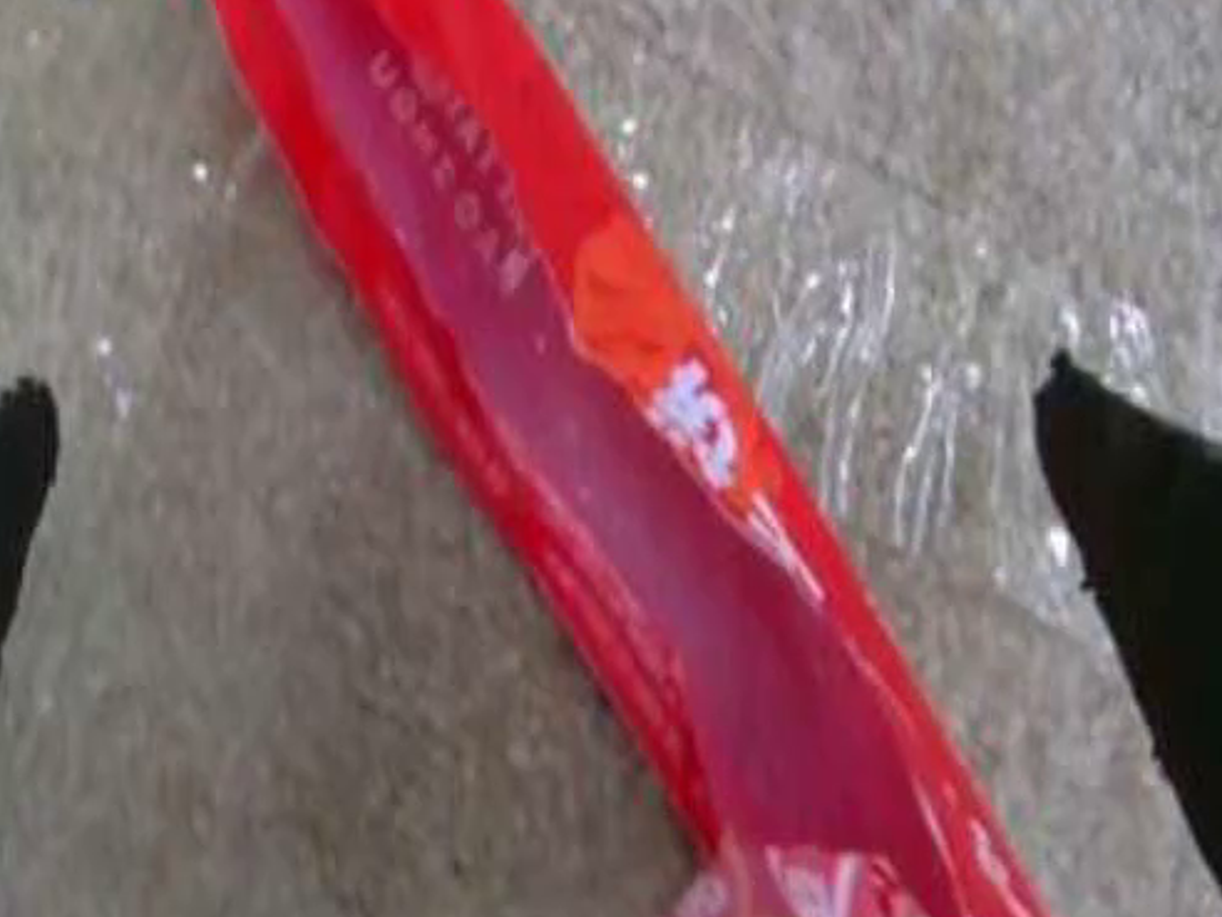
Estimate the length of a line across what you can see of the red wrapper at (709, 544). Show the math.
Real size: about 3.6 cm
Edge pixels: (563, 622), (813, 489)
Size in the image = sqrt((813 - 563)^2 + (622 - 489)^2) = 283 px
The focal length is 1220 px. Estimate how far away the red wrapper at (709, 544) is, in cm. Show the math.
Depth = focal length * real size / size in the image = 1220 * 3.6 / 283 = 15.5 cm
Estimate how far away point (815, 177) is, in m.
0.190
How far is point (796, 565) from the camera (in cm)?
15.2
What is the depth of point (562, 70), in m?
0.185
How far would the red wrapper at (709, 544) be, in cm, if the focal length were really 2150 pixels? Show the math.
Depth = focal length * real size / size in the image = 2150 * 3.6 / 283 = 27.3 cm
